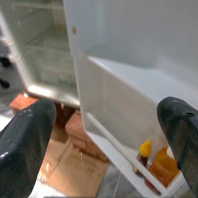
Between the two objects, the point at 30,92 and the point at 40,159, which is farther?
the point at 30,92

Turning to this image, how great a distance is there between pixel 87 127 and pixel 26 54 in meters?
0.48

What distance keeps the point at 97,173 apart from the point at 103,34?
0.66 m

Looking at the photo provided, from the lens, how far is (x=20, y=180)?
61mm

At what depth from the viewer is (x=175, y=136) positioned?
83mm

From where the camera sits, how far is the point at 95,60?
0.38 meters

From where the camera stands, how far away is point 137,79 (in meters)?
0.32

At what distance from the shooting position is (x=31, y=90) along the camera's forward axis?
877 mm

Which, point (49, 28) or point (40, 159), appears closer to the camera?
point (40, 159)

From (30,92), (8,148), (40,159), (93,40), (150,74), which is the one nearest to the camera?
(8,148)

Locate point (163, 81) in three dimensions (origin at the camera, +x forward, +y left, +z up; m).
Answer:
(0.309, -0.118, 0.032)

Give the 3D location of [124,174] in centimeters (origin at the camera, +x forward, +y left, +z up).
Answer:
(52.7, -8.0, -23.6)

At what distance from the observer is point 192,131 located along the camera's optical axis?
69 mm

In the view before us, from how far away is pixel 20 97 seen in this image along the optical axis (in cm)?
91.3

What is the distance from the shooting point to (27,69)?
82.9cm

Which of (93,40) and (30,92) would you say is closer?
(93,40)

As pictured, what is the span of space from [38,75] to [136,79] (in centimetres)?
69.7

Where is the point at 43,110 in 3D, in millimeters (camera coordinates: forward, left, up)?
(82, 27, -6)

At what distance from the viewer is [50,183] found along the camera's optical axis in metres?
0.78

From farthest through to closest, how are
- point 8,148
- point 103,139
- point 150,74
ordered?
point 103,139
point 150,74
point 8,148

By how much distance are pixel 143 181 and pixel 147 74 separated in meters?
0.34

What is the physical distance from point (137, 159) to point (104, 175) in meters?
0.40
